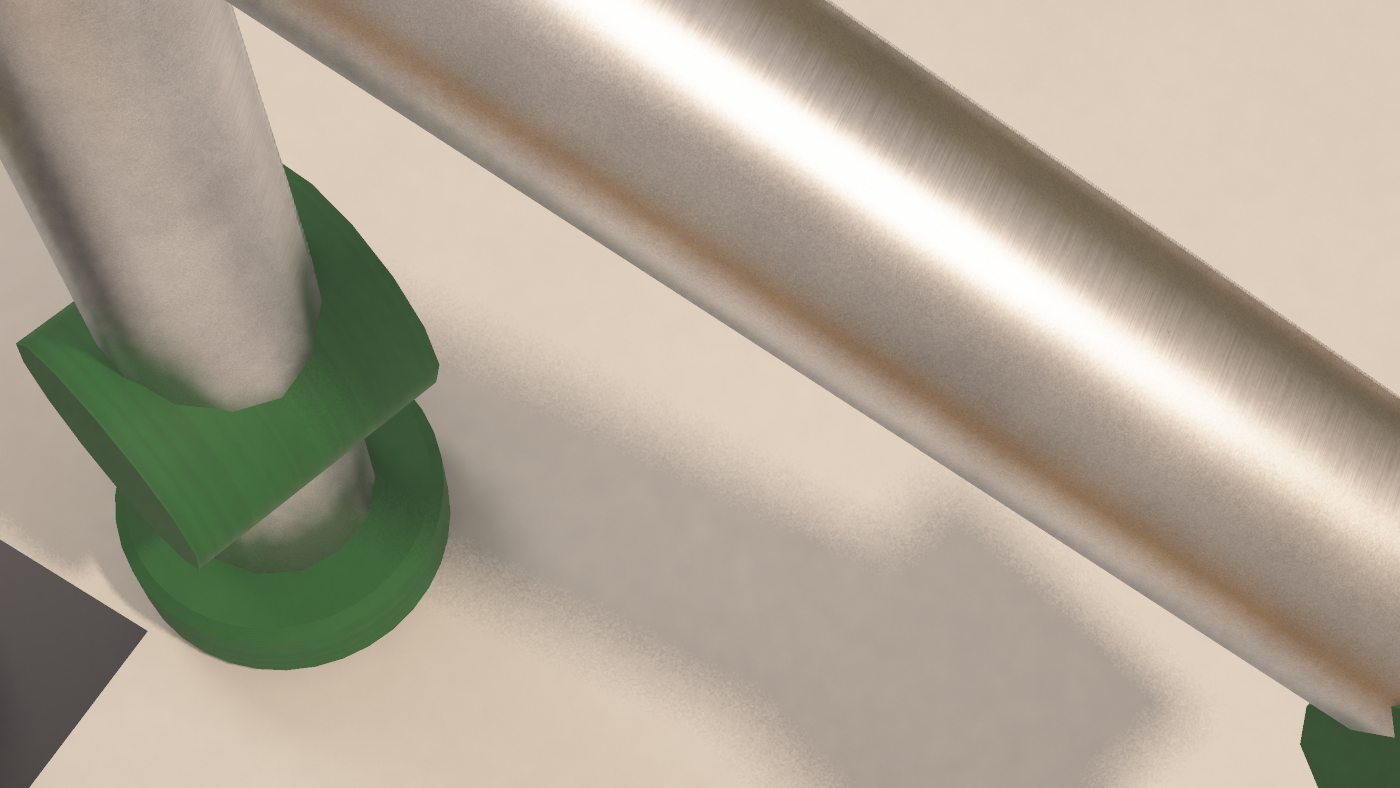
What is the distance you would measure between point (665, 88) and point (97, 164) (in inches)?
6.84

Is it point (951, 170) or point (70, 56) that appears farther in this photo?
point (70, 56)

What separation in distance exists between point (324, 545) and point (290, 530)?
0.084ft

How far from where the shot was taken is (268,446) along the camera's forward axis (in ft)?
2.129

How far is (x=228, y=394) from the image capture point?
2.072 ft

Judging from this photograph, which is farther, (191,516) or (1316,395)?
(191,516)

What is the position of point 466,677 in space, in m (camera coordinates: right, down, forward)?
(-0.080, 0.098, 0.774)

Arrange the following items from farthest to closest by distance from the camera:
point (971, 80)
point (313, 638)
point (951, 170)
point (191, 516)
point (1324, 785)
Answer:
1. point (971, 80)
2. point (313, 638)
3. point (191, 516)
4. point (1324, 785)
5. point (951, 170)

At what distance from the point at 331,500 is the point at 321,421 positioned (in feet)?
0.231

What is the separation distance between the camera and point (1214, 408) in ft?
1.449

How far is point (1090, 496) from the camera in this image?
44.9 centimetres

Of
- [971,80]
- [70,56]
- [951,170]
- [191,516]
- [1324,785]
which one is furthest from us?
[971,80]

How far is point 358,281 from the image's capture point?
2.146 ft

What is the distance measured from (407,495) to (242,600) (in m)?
0.065

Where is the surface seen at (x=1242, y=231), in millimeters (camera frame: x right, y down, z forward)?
(206, -62, 856)

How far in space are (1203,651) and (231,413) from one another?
350mm

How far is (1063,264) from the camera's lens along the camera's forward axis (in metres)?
0.434

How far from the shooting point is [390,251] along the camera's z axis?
0.845 m

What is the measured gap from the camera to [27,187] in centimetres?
54.5

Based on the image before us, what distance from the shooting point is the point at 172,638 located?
77.8 cm

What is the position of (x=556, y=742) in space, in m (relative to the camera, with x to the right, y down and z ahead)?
(-0.049, 0.118, 0.765)

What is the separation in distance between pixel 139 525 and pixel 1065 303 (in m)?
0.421
